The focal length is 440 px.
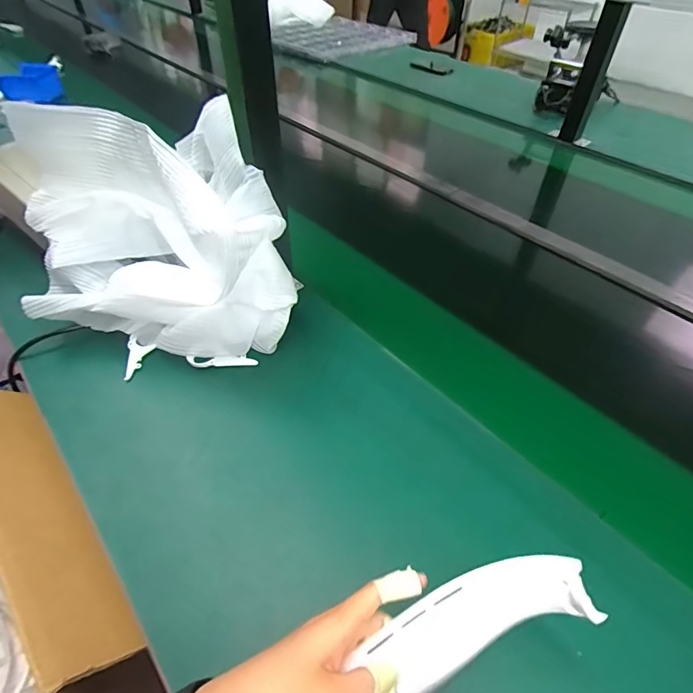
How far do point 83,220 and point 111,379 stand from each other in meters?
0.219

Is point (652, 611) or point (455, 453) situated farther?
point (455, 453)

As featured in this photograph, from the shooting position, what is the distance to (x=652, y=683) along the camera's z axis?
34.7 centimetres

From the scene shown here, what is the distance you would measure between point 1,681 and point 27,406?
0.375m

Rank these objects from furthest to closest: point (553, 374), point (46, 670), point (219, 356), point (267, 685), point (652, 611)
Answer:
1. point (553, 374)
2. point (219, 356)
3. point (652, 611)
4. point (46, 670)
5. point (267, 685)

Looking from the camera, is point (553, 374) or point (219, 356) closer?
point (219, 356)

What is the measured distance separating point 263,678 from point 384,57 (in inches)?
71.07

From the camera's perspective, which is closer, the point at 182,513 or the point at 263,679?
the point at 263,679

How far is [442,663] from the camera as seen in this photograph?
30.9 centimetres

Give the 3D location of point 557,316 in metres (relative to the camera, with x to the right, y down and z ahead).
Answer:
(0.722, -0.101, 1.509)

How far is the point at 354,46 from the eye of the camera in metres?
1.579

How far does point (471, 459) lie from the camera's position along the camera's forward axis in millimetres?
492

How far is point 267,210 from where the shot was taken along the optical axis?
0.575 m

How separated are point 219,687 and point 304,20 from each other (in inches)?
85.50

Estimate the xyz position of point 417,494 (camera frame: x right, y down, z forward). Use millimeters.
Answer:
(77, 161, 474)

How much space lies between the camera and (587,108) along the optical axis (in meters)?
1.032

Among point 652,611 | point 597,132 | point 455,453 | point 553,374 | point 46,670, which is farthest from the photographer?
point 553,374

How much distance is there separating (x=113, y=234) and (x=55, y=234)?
0.225 feet

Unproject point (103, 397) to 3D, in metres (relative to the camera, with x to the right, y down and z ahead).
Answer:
(-0.297, 0.062, 0.535)

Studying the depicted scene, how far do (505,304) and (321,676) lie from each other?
142.9cm

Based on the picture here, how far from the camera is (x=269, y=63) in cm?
48.8

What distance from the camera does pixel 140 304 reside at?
542mm

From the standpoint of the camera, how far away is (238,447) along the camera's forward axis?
0.491m
